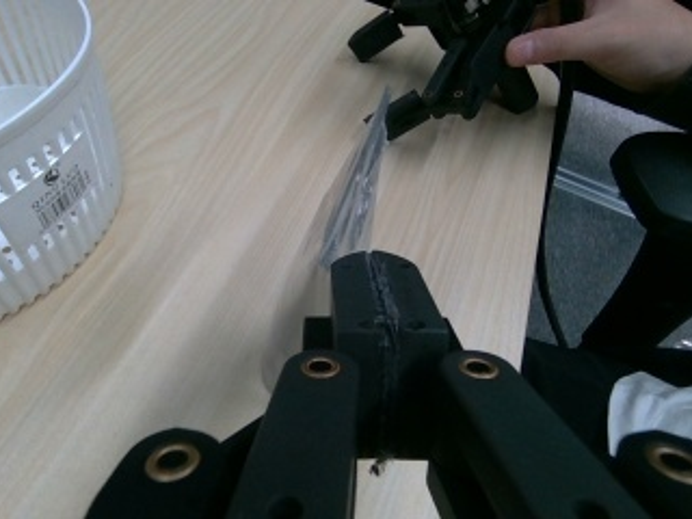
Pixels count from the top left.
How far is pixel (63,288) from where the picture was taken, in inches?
Pixel (63,288) sits about 9.1 inches away.
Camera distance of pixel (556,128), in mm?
Roughly 405 millimeters from the viewpoint.
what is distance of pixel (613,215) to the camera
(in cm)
Somewhere near 131.5 centimeters.
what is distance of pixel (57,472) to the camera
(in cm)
Maybe 18.7 centimeters.
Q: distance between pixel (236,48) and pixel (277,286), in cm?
My estimate is 22.3 centimeters.
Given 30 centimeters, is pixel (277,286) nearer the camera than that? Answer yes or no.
Yes
